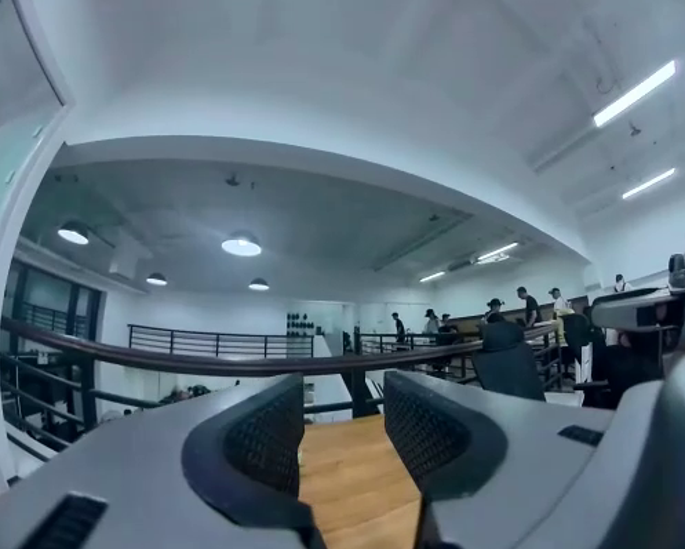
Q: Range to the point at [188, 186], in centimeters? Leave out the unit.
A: 272.4
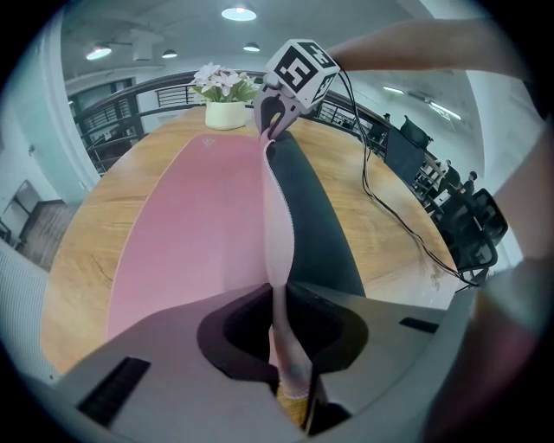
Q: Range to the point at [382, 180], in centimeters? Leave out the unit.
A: 37.1
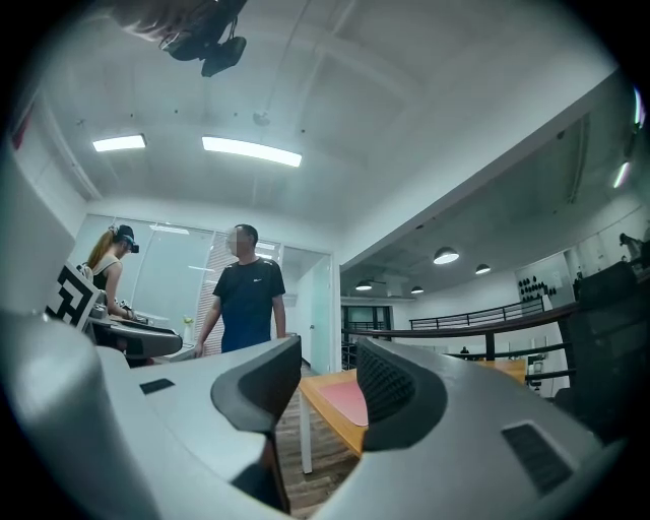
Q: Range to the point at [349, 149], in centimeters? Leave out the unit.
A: 228.7
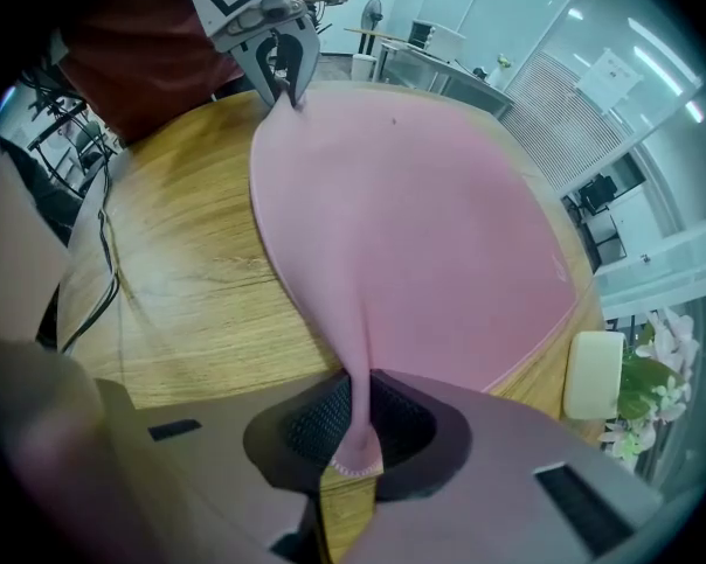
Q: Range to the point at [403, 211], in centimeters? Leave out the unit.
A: 14.7
